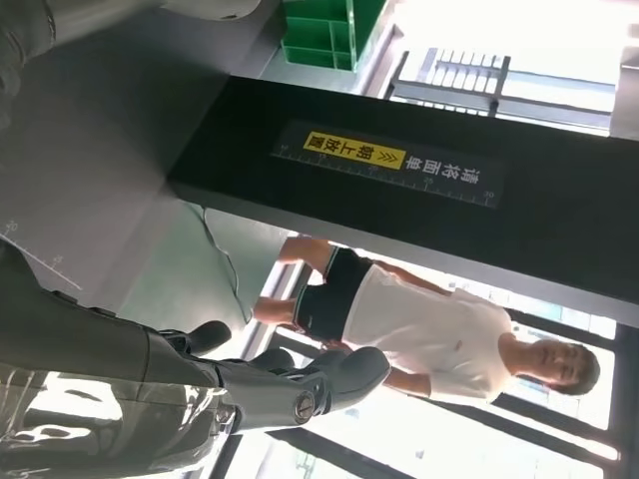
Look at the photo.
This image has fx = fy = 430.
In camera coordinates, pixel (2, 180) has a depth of 242 mm.
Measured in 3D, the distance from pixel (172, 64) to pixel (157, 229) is 148 mm.
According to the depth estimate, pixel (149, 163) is 364 mm from the camera.
